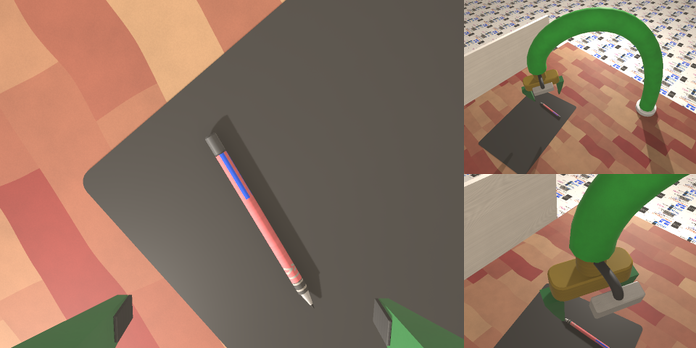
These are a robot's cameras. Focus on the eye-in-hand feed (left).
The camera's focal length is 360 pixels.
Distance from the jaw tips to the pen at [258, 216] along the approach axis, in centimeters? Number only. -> 8.3
